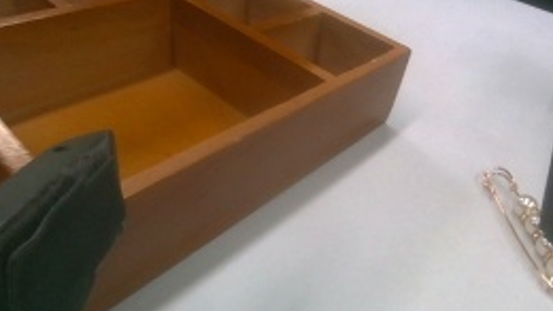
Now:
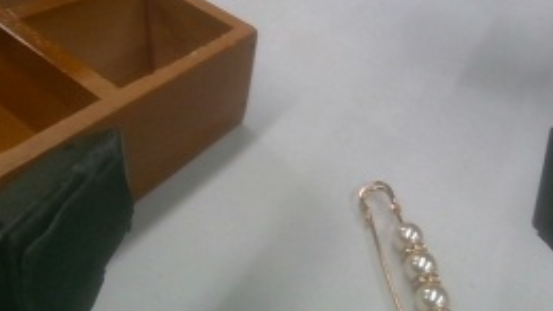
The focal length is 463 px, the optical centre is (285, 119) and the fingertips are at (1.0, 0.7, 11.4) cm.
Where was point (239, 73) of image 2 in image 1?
[395, 81]
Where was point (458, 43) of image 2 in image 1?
[547, 81]
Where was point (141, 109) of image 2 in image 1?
[343, 94]
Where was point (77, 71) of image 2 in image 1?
[306, 64]
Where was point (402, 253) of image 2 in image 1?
[521, 216]
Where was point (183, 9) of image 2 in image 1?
[354, 34]
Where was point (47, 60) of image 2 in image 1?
[285, 57]
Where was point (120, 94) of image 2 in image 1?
[337, 80]
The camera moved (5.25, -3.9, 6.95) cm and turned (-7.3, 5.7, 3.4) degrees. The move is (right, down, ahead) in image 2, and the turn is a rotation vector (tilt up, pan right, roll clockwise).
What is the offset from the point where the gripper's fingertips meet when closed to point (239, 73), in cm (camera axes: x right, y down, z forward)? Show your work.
Same point in image 1: (395, 81)
Lens distortion: small
With the camera's turn undone = (395, 81) rotated by (7.3, -5.7, -3.4) degrees = (345, 17)
Disparity in x = 345 - 239 = 106 px
Pixels from centre = 345 - 285 = 60 px
Depth = (focal length * move right - pixels from centre * move ahead) / disparity = (463 * 5.25 - 60 * 6.95) / 106 = (2430.75 - 417) / 106 = 2013.75 / 106 = 19.0 cm
Right of the camera = (x - centre x) * depth / focal length = (239 - 285) * 19.0 / 463 = -1.9 cm
Down from the camera = (y - centre y) * depth / focal length = (73 - 119) * 19.0 / 463 = -1.9 cm
Offset = (right, down, depth) - fingertips = (-1.9, -1.9, 19.0) - (1.0, 0.7, 11.4) = (-2.9, -2.6, 7.6) cm
Between the fingers? no
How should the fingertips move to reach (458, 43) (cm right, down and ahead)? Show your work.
Same point in image 1: (547, 81)
Lens distortion: small
With the camera's turn undone = (547, 81) rotated by (7.3, -5.7, -3.4) degrees = (489, 10)
Disparity in y = 10 - 43 = -33 px
Pixels from centre = 10 - 119 = -109 px
Depth = (focal length * move down - pixels from centre * move ahead) / disparity = (463 * (-3.9) - (-109) * 6.95) / (-33) = (-1805.7 - (-757.55)) / (-33) = -1048.15 / (-33) = 31.8 cm
Right of the camera = (x - centre x) * depth / focal length = (458 - 285) * 31.8 / 463 = 11.9 cm
Down from the camera = (y - centre y) * depth / focal length = (43 - 119) * 31.8 / 463 = -5.2 cm
Offset = (right, down, depth) - fingertips = (11.9, -5.2, 31.8) - (1.0, 0.7, 11.4) = (10.9, -5.9, 20.4) cm
Between the fingers? no
